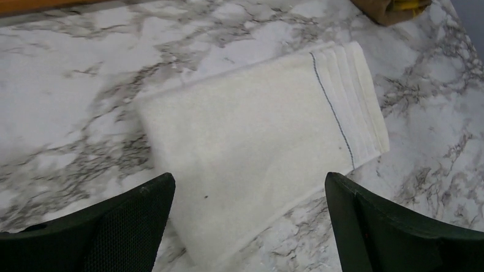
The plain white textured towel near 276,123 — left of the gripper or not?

No

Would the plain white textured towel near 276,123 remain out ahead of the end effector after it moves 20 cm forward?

No

